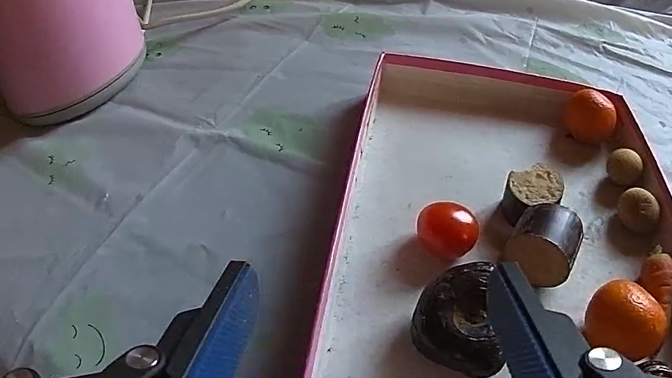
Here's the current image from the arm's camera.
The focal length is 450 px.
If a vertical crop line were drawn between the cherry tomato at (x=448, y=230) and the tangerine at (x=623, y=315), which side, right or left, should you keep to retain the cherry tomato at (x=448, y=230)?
left
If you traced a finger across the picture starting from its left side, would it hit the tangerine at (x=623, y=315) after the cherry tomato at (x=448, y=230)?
yes
